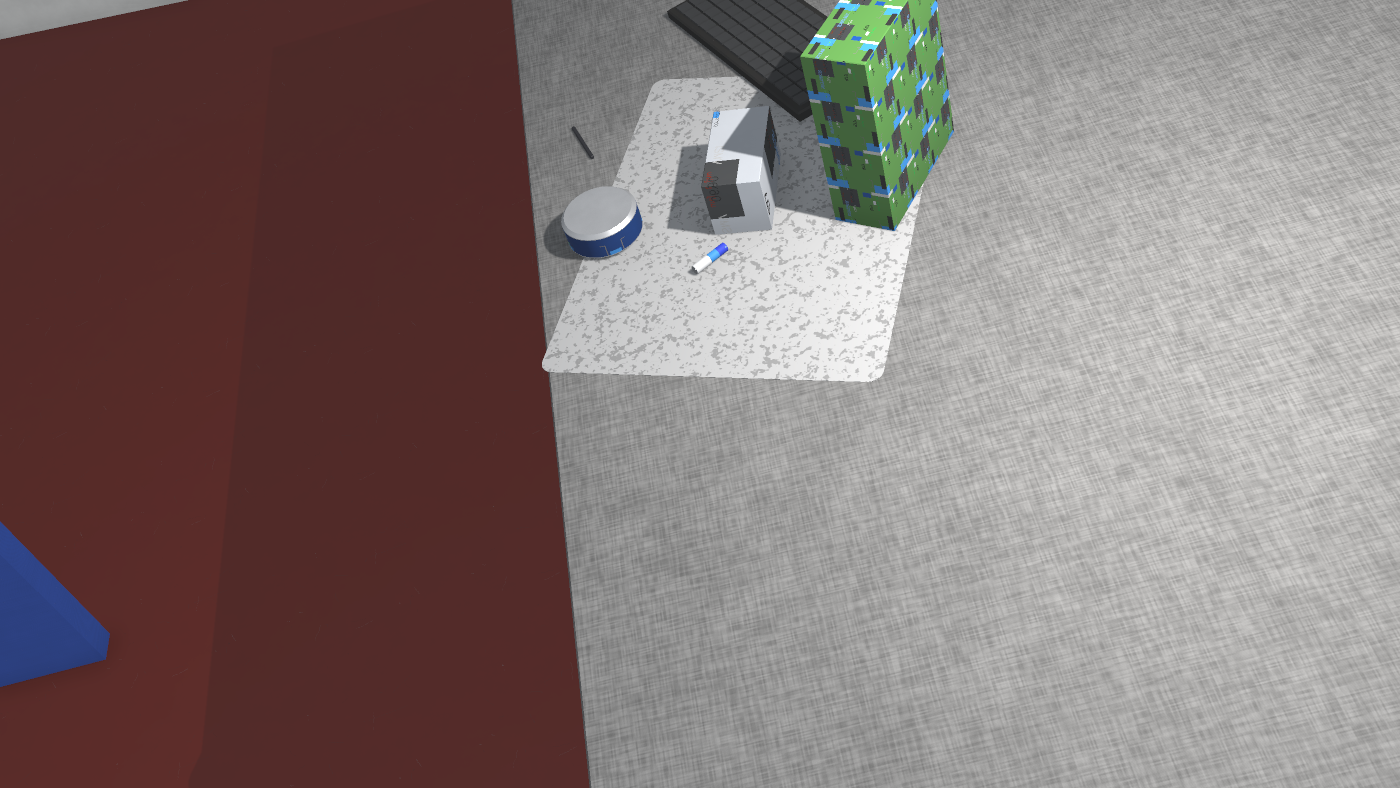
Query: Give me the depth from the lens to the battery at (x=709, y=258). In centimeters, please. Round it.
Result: 155
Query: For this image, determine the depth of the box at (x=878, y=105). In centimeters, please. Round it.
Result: 142
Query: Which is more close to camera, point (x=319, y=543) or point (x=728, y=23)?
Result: point (x=728, y=23)
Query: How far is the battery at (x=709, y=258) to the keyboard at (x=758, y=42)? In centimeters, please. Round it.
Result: 36
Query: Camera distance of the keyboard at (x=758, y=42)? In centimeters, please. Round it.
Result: 177
